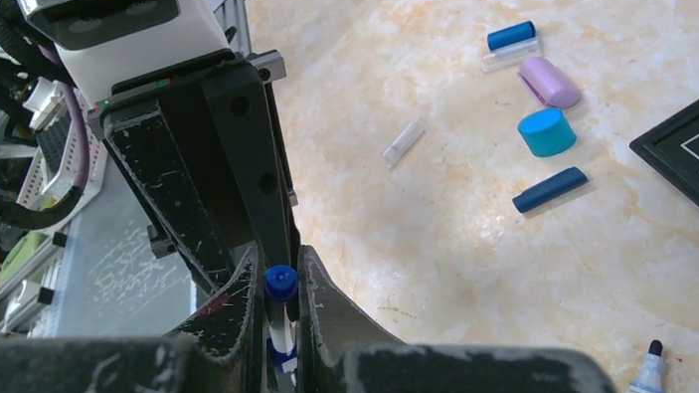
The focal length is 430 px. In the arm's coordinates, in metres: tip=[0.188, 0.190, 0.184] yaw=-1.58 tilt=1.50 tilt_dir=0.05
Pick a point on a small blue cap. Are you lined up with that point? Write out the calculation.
Small blue cap: at (544, 127)
Going straight down, the gripper lands at: (474, 355)
Error right in the picture: about 0.084 m
Error up in the picture: about 0.112 m
Picture right, in the arm's axes = (cos(yaw), sin(yaw)) = (cos(-1.58), sin(-1.58)) = (-0.009, -1.000)
Picture up, in the arm's axes = (-sin(yaw), cos(yaw)) = (1.000, -0.009)
Move = error right * picture right + error up * picture up = 0.084 * (-0.009, -1.000) + 0.112 * (1.000, -0.009) = (0.111, -0.085) m
Goal = tip + move = (0.188, 0.190) + (0.111, -0.085) = (0.299, 0.105) m
Length of the move = sqrt(0.111^2 + (-0.085)^2) = 0.140 m
Lined up (within 0.02 m)? 0.140 >= 0.02, so no
